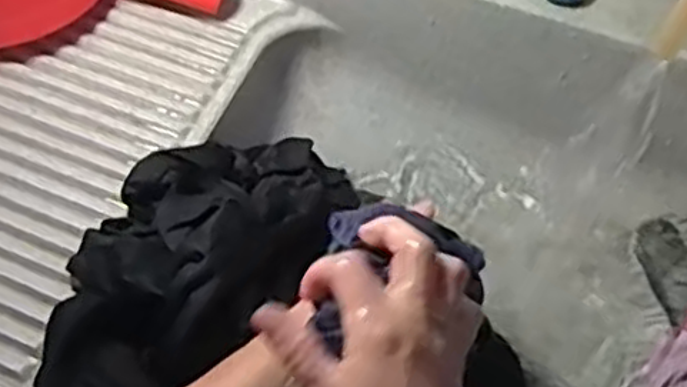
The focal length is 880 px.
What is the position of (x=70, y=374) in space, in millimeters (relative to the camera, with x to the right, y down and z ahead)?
(-171, 114, 546)

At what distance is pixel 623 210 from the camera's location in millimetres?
791

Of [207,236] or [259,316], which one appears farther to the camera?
[207,236]

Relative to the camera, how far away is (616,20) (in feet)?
2.237

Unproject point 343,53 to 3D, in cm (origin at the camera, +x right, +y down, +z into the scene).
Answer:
(-0.1, -12.8, 79.7)

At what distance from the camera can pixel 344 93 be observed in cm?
82.1

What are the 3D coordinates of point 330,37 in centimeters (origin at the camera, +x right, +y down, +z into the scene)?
(-1.2, -14.1, 78.7)

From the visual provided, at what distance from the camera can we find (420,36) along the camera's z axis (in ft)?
2.464

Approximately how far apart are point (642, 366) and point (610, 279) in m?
0.106

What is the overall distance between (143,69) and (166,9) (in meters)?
0.085

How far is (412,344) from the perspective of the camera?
0.461m

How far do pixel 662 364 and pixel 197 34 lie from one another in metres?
0.456

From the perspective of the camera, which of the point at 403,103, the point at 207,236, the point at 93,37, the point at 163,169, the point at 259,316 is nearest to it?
the point at 259,316

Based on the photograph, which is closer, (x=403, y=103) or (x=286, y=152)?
(x=286, y=152)

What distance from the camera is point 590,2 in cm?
69.1

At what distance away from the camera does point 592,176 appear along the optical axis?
2.214ft

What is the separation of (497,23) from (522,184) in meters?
0.166

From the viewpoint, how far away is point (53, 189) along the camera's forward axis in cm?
63.9

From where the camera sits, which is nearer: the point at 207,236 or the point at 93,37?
the point at 207,236

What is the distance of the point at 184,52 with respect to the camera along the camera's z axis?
0.727 m

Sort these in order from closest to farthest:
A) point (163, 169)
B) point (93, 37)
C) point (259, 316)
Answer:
1. point (259, 316)
2. point (163, 169)
3. point (93, 37)

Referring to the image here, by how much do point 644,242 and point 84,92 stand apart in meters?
0.487

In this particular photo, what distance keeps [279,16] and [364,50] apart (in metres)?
0.083
